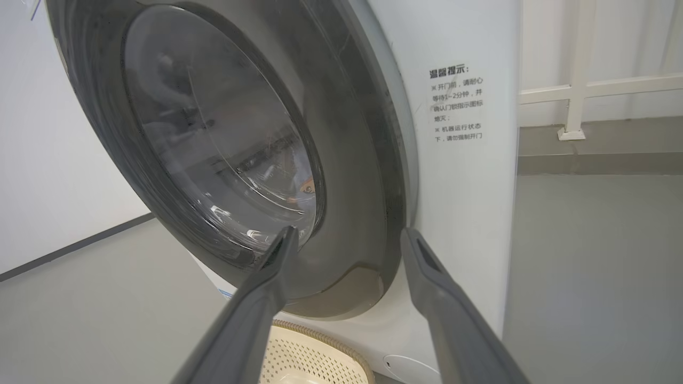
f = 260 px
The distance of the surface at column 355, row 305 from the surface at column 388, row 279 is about 2.1 inches.
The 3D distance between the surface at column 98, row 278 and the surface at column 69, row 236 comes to 21.1 inches.
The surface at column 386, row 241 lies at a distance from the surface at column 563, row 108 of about 35.0 inches.
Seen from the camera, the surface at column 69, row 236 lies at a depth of 52.2 inches.
